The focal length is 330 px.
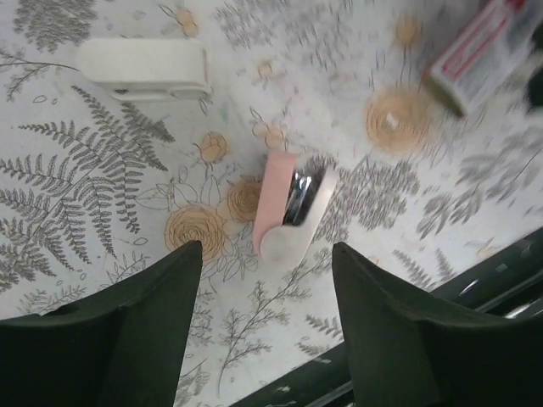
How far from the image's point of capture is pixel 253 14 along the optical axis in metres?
0.200

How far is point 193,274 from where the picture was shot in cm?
13.8

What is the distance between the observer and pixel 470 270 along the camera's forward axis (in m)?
0.216

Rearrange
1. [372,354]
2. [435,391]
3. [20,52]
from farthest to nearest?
1. [20,52]
2. [372,354]
3. [435,391]

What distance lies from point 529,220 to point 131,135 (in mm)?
262

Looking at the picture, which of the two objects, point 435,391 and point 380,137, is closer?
point 435,391

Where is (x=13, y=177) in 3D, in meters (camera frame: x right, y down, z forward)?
(-0.167, -0.020, 0.210)

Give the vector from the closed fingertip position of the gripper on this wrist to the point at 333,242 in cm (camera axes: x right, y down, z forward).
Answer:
(4.2, 0.4, 6.5)

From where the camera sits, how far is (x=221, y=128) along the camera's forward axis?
207 millimetres

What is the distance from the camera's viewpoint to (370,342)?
0.312ft

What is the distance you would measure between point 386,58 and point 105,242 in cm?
21.4

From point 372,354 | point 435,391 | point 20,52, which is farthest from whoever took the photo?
point 20,52

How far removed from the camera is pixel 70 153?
209mm

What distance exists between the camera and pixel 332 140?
0.681 ft

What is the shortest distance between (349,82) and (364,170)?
5.6 centimetres

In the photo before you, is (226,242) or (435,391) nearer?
(435,391)

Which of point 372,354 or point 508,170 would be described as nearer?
point 372,354

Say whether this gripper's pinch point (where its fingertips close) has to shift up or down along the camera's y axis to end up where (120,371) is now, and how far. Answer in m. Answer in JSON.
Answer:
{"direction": "down", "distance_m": 0.018}

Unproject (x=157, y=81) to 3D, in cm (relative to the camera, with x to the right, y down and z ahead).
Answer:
(-6.1, -6.6, 17.2)

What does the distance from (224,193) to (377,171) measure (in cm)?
9.9

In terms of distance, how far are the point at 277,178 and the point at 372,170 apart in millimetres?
64

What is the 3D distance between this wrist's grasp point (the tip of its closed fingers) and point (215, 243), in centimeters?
7.4

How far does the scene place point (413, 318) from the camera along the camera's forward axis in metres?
0.068

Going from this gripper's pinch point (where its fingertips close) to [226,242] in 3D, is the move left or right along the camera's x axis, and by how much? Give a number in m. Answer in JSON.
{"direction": "left", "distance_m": 0.027}

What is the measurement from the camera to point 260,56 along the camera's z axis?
20.2 centimetres

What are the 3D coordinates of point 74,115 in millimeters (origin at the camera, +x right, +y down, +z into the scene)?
(-126, -58, 206)

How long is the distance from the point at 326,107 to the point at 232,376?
189mm
